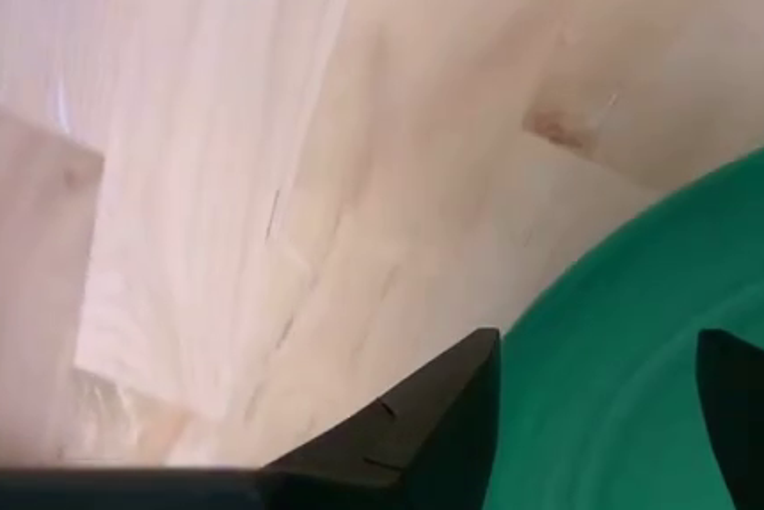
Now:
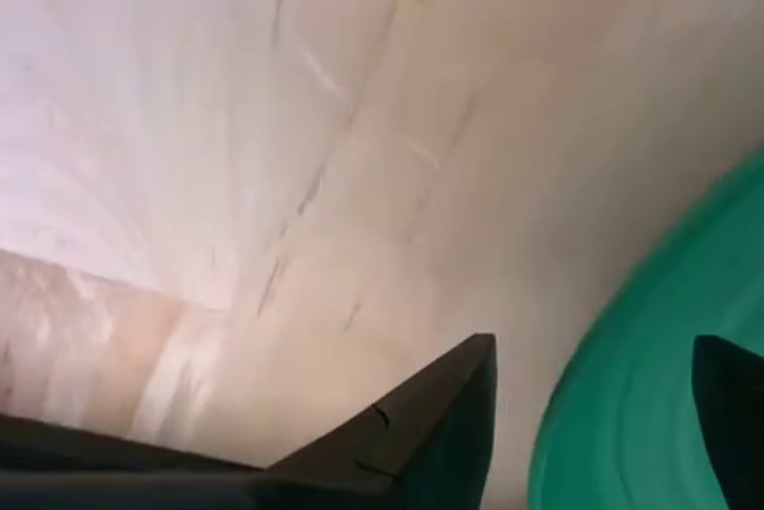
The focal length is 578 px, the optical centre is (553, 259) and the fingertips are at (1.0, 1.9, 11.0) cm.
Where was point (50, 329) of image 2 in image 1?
[96, 434]
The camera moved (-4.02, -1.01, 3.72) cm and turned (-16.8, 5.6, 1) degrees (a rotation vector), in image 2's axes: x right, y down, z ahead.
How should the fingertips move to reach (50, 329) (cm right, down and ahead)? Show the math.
Match in image 1: (96, 434)
Lens distortion: small
With the camera's turn undone = (96, 434) rotated by (16.8, -5.6, -1) degrees = (24, 275)
Shift in y = 275 - 329 = -54 px
Pixels from centre = 275 - 259 = 16 px
Depth = (focal length * move down - pixels from centre * move ahead) / shift = (578 * (-1.01) - 16 * 3.72) / (-54) = (-583.78 - 59.52) / (-54) = -643.3 / (-54) = 11.9 cm
Right of the camera ≈ -10.5 cm
Down from the camera ≈ 1.5 cm
Offset = (right, down, depth) - fingertips = (-10.5, 1.5, 11.9) - (1.0, 1.9, 11.0) = (-11.5, -0.4, 0.9) cm
Would closing now pinch that exact spot? no
